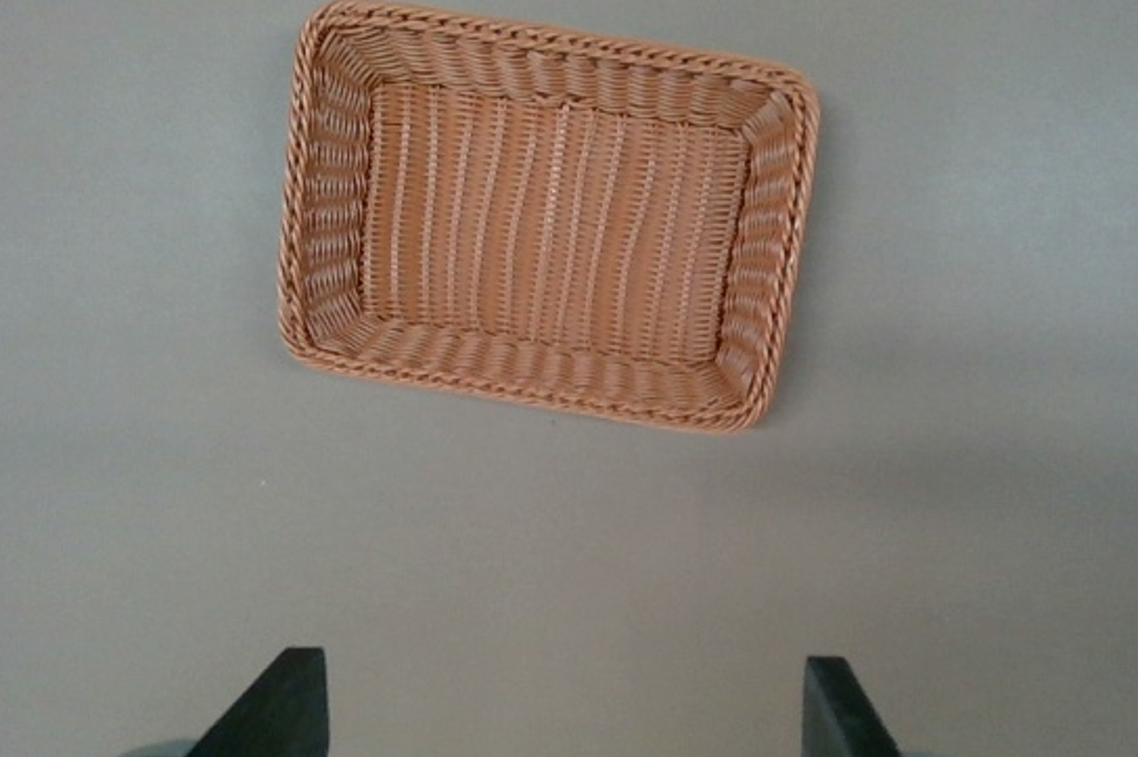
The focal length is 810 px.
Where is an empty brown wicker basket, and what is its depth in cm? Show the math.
Location: (551, 38)
Opposite edges: (286, 177), (797, 255)
Span in the image = √((797 - 286)² + (255 - 177)²) = 517 px
True span ≈ 34.6 cm
Distance = focal length · true span / span in the image = 810 · 34.6 / 517 = 54.2 cm
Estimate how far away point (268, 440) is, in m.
0.64
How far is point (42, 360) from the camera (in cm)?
63.0
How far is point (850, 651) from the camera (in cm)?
64.7
